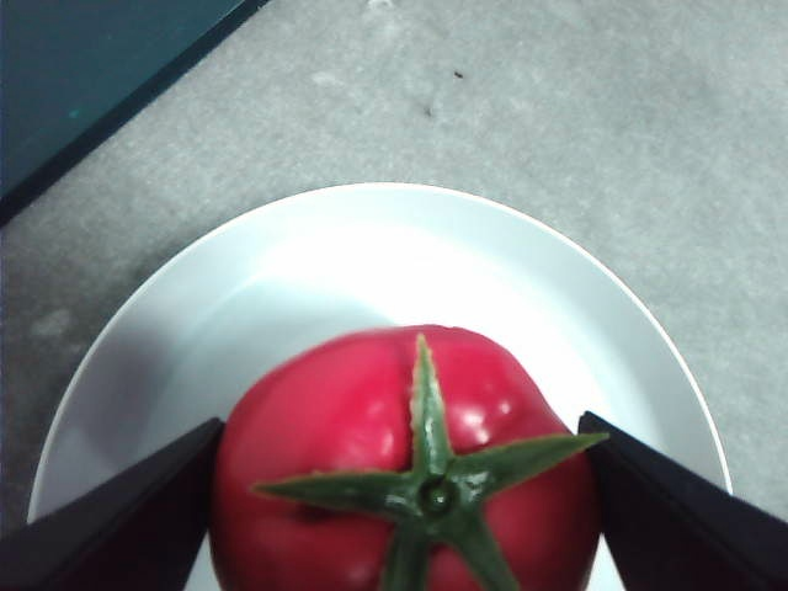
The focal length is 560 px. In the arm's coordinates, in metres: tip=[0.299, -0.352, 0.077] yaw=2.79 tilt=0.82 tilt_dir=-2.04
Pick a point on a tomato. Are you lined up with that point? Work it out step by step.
Tomato: at (406, 479)
Where the gripper would land, going straight down: (407, 430)
Gap right in the image ≈ -0.004 m
Gap up in the image ≈ -0.013 m
Image right, in the arm's axes = (cos(yaw), sin(yaw)) = (cos(2.79), sin(2.79)) = (-0.939, 0.344)
Image up, in the arm's axes = (-sin(yaw), cos(yaw)) = (-0.344, -0.939)
Move = gap right · image right + gap up · image up = -0.004 · (-0.939, 0.344) + (-0.013) · (-0.344, -0.939) = (0.008, 0.011) m
Target = tip + move = (0.299, -0.352) + (0.008, 0.011) = (0.307, -0.341) m
Length of the move = √(0.008² + 0.011²) = 0.014 m
Lined up (within 0.02 m)? 0.014 < 0.02, so yes
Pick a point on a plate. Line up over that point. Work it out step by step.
Plate: at (246, 283)
Where the gripper would land, going straight down: (407, 430)
Gap right in the image ≈ -0.046 m
Gap up in the image ≈ 0.051 m
Image right, in the arm's axes = (cos(yaw), sin(yaw)) = (cos(2.79), sin(2.79)) = (-0.939, 0.344)
Image up, in the arm's axes = (-sin(yaw), cos(yaw)) = (-0.344, -0.939)
Move = gap right · image right + gap up · image up = -0.046 · (-0.939, 0.344) + 0.051 · (-0.344, -0.939) = (0.026, -0.064) m
Target = tip + move = (0.299, -0.352) + (0.026, -0.064) = (0.325, -0.416) m
Length of the move = √(0.026² + (-0.064)²) = 0.069 m
Already lined up (within 0.02 m)? 0.069 ≥ 0.02, so no
